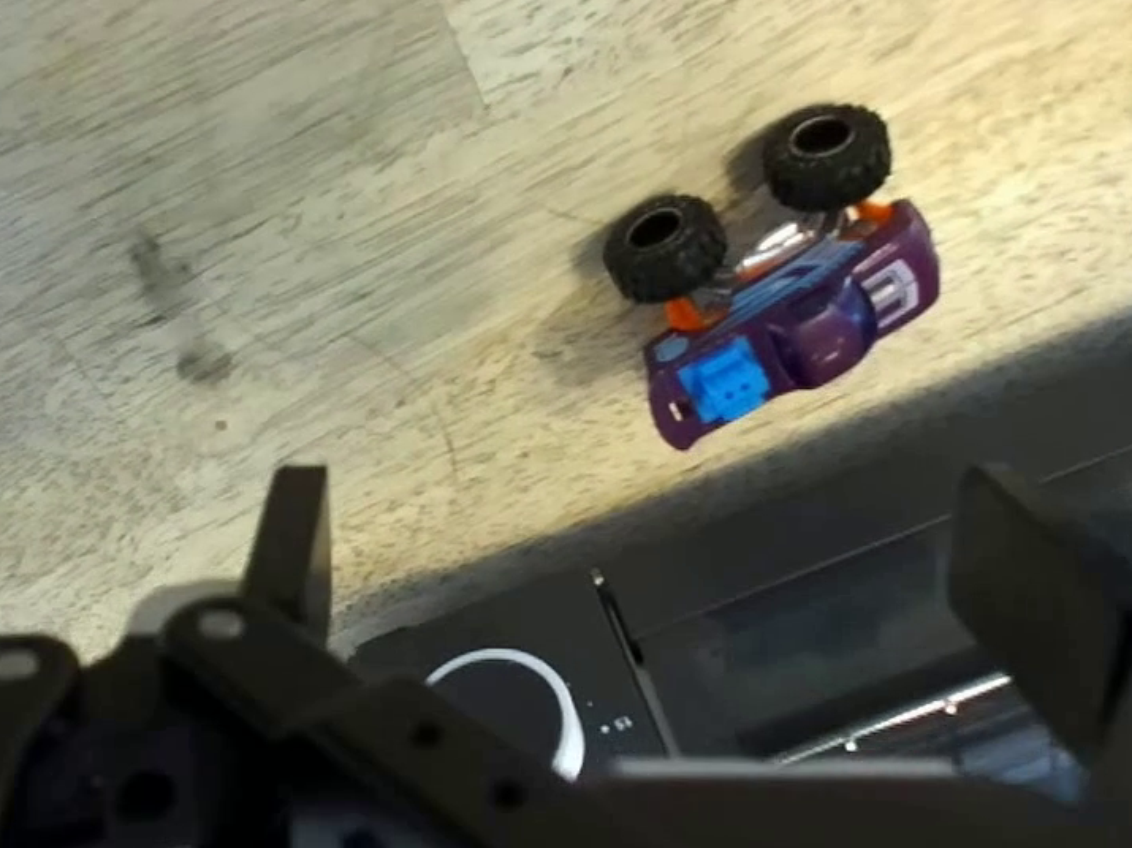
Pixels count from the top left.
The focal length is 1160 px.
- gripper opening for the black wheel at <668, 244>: 1 inch
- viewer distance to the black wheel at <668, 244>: 10 inches
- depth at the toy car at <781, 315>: 10 inches
